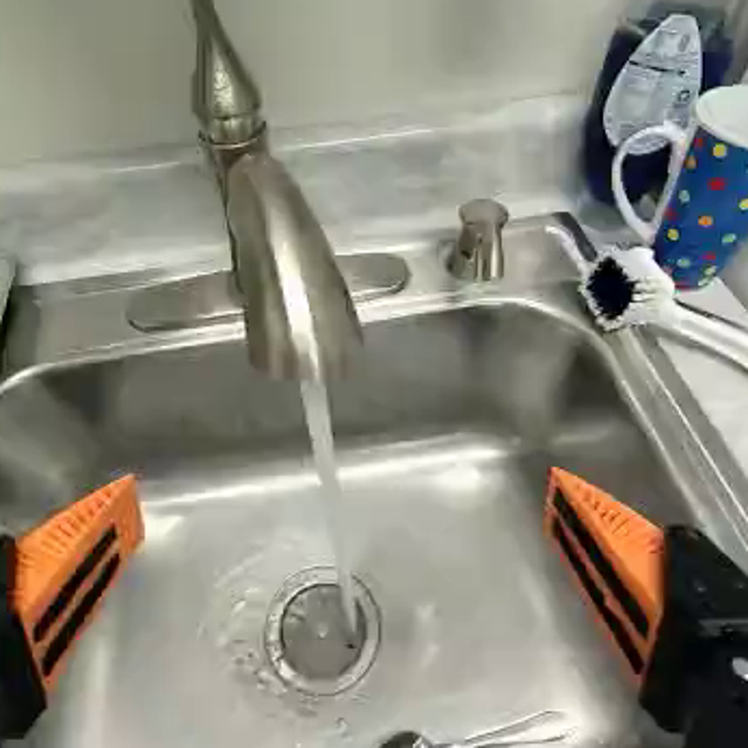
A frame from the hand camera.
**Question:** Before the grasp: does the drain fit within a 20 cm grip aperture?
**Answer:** yes

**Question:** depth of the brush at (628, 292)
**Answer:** 40.0 cm

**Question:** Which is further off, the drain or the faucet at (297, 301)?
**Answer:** the drain

